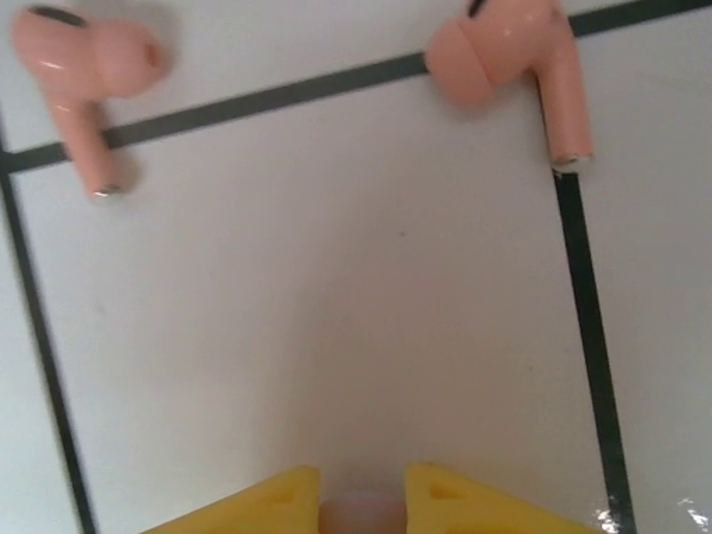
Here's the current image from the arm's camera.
> Find the depth of point (275, 273). Use millimeters. Just the number.
98
> Is point (152, 357) less than 60 mm from the camera?
no
> Point (567, 470) is less than 200 mm from camera, true?
yes
